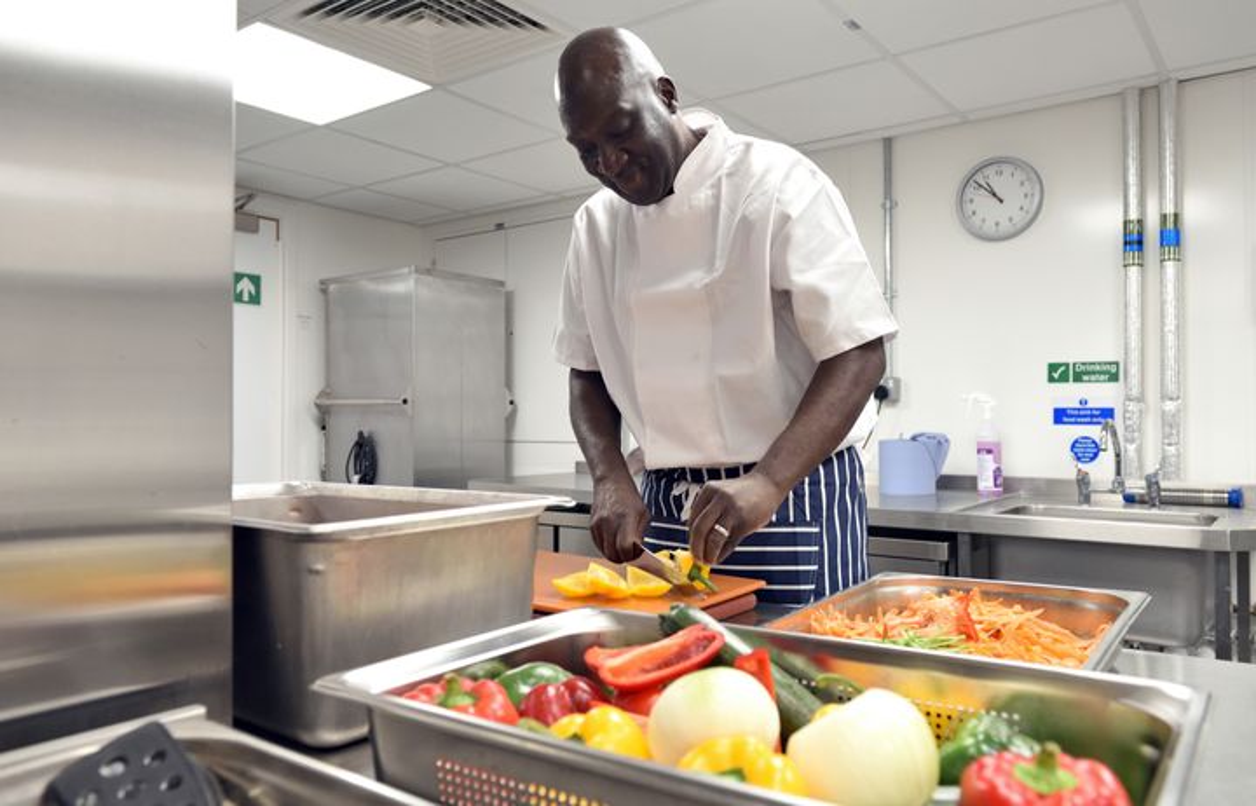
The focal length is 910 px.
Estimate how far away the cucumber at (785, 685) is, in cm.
71.5
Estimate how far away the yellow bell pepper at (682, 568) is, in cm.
140.5
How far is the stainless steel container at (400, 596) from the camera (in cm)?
86.1
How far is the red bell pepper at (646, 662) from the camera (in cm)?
76.0
